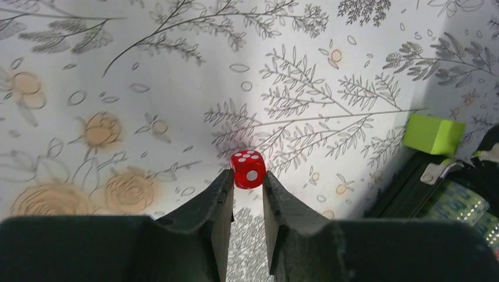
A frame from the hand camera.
- At what distance from the camera does the red die located at (246, 160) appear? Reply in plain English.
- Approximately 14.3 centimetres.
- Before the grasp: does the red die located at (246, 160) fit within a 3 centimetres grip aperture? Answer yes or no.
- Yes.
